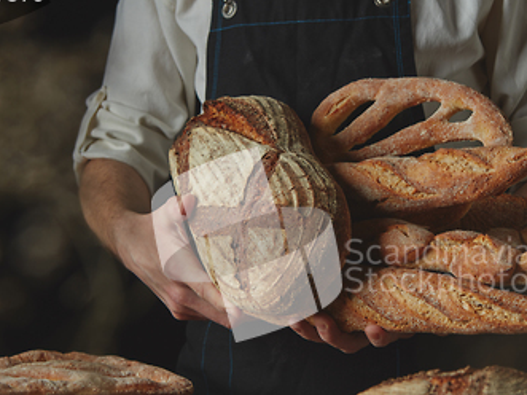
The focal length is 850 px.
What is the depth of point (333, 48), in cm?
115.3
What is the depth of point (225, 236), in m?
0.838
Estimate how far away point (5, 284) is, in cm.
80.0
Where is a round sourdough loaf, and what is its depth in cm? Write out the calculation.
Pixel: (261, 207)
Edges: (218, 99), (303, 316)
Size in the image = sqrt((303 - 218)**2 + (316 - 99)**2) = 233 px
Real size ~ 23.0 cm
Depth = focal length * real size / size in the image = 850 * 23.0 / 233 = 83.9 cm
